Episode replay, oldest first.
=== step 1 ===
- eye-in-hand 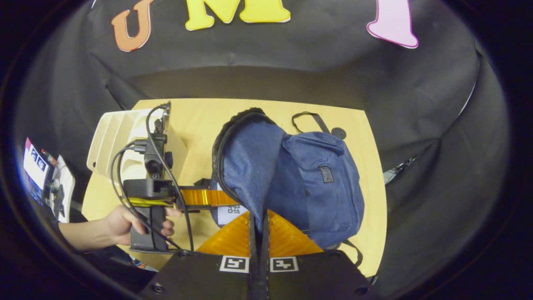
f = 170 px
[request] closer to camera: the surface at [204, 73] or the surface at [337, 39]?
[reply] The surface at [337, 39].
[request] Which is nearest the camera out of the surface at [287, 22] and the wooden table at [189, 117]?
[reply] The surface at [287, 22].
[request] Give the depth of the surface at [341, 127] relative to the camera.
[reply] 0.542 m.
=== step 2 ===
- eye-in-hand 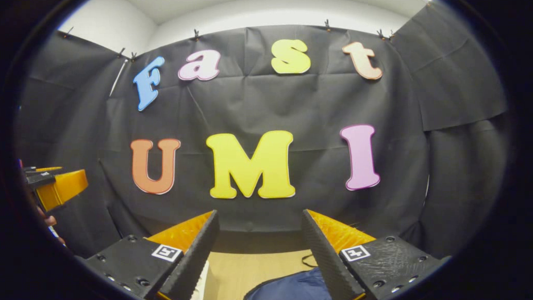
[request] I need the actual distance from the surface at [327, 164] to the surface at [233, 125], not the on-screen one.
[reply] 0.410 m.
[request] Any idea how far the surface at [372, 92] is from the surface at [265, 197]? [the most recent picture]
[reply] 0.695 m.
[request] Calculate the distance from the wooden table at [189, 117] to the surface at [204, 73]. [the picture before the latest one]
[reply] 0.203 m.
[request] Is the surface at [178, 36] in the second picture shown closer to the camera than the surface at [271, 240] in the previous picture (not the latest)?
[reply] Nope.
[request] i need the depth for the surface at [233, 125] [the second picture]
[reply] 0.627 m.
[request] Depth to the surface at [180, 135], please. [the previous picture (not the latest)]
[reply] 0.549 m.
